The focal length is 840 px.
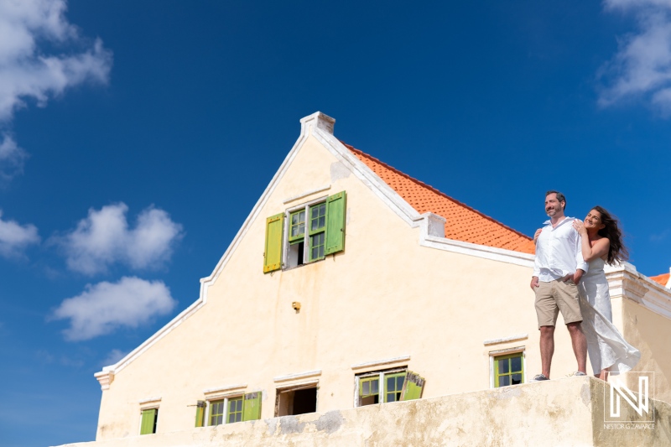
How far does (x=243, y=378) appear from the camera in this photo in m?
17.2

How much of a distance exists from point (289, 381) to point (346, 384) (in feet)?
4.78

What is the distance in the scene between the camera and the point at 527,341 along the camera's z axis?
43.5 feet

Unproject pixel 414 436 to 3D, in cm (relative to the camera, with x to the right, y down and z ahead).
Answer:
(81, 217, 860)

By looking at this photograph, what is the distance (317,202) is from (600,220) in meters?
9.55

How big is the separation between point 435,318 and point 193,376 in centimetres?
630

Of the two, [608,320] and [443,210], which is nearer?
[608,320]

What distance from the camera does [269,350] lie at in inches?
667

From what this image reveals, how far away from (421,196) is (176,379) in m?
6.70

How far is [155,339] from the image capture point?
64.1 feet

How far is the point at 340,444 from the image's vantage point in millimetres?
9312

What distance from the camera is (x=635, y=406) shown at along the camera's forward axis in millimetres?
7637

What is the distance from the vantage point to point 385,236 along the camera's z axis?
1582cm

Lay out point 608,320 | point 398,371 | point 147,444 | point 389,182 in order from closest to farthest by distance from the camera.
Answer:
point 608,320 → point 147,444 → point 398,371 → point 389,182

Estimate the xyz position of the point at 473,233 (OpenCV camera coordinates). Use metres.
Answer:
(2.85, 0.21, 17.41)

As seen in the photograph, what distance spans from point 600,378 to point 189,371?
1198 centimetres

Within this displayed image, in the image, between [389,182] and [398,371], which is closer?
[398,371]

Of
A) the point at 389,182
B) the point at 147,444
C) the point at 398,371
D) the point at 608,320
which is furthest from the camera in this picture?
the point at 389,182

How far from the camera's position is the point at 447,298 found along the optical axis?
47.6ft

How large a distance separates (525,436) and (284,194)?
1113 centimetres

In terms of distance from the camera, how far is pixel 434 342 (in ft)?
47.4

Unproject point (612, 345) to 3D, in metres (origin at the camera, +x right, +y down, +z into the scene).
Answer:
(2.73, 1.20, 8.29)

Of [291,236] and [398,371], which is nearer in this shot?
[398,371]
